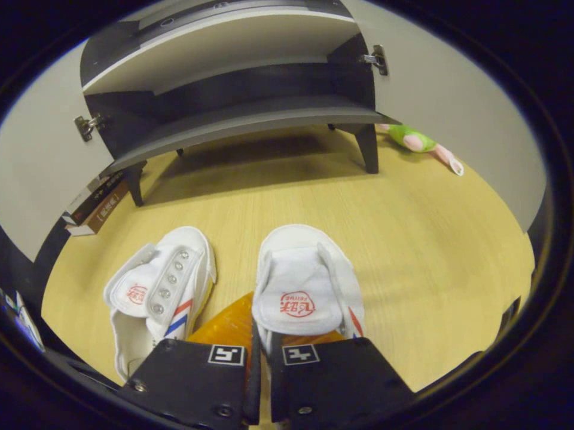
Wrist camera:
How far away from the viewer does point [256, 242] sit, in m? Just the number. 0.22
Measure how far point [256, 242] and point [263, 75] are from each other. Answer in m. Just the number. 0.47
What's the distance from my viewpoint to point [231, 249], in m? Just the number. 0.22
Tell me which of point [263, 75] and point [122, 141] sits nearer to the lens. point [122, 141]
